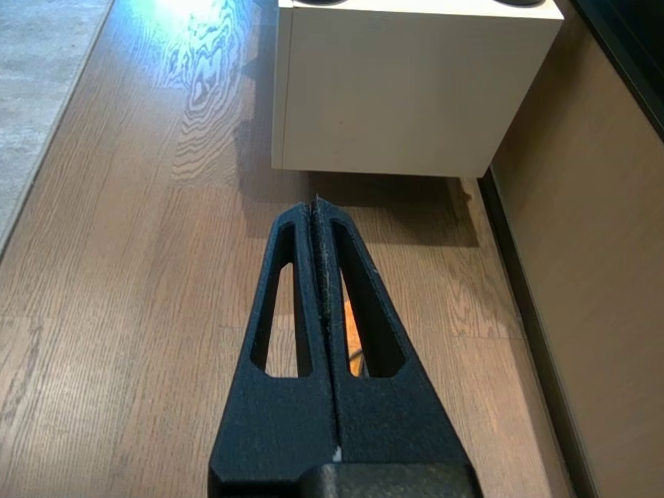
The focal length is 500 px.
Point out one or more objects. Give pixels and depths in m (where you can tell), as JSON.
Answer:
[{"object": "cloth", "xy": [350, 331]}, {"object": "floor", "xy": [121, 291], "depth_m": 0.806}]

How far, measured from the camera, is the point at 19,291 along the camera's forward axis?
777 mm

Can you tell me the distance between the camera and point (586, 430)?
28.49 inches

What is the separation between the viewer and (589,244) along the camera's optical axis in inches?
28.69

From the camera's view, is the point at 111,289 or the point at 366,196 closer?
the point at 111,289

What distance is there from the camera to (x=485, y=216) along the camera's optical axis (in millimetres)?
1032

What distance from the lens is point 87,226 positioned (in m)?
0.872

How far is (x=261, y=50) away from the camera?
4.198 ft

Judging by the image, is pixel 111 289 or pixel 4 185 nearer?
pixel 111 289

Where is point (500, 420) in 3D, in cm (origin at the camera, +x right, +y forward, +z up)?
(24.6, 77.7, -25.4)

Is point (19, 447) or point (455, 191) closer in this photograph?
point (19, 447)

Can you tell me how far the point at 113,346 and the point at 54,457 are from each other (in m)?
0.174

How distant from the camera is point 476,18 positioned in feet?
2.272

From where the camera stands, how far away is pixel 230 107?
1122 millimetres

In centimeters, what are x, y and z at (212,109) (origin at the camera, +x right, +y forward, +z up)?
(-27.9, 111.0, 32.2)

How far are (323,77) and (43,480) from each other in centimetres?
68.6

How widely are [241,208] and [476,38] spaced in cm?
49.4

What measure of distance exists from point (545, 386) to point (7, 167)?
105.5 cm
